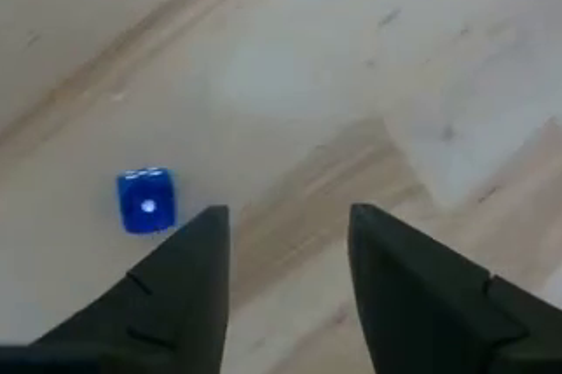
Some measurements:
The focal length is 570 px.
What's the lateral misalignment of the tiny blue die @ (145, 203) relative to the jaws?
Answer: Left: 3.4 cm
